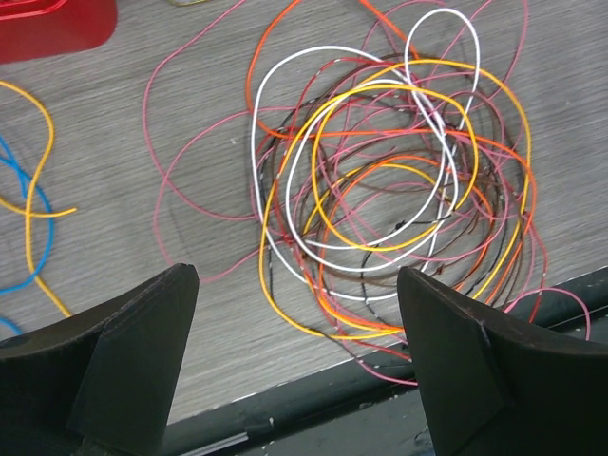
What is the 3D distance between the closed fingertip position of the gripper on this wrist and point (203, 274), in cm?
11.9

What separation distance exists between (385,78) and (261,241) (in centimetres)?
13.4

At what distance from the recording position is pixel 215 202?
0.242 meters

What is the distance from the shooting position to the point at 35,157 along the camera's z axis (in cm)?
22.2

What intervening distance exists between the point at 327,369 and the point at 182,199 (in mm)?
162

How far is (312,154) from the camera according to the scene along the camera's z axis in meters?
0.232

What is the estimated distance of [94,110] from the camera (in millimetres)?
222

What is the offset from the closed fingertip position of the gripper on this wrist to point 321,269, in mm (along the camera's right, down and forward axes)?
(14, 8, 98)

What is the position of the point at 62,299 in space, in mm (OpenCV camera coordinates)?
(-157, 45, 238)

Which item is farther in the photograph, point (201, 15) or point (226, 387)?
point (226, 387)

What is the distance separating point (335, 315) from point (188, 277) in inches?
5.52

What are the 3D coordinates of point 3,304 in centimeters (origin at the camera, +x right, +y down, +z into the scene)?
(-19.1, 4.7, 23.4)

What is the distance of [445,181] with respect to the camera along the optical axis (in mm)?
258

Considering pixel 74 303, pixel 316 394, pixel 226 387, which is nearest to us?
pixel 74 303

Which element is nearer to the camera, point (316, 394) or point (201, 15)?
point (201, 15)

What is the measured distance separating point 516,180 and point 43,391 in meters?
0.295

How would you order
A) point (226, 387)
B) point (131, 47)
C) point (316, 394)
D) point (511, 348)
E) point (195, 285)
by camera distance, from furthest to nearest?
point (316, 394), point (226, 387), point (131, 47), point (195, 285), point (511, 348)

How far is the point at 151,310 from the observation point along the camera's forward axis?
10.5 centimetres

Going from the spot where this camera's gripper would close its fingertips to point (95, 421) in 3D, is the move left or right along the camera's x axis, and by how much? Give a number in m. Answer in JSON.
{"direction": "left", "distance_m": 0.040}

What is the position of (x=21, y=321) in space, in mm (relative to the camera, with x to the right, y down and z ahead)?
(-182, 59, 237)

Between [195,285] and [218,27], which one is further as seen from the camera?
[218,27]

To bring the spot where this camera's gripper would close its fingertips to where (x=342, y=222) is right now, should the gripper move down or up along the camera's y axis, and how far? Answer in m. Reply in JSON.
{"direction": "up", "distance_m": 0.023}

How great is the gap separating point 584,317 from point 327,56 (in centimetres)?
29.1

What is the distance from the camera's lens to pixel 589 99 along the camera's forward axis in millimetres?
267

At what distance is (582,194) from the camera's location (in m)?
0.280

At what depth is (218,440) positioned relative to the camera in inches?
11.35

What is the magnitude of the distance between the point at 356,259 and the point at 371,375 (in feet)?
0.315
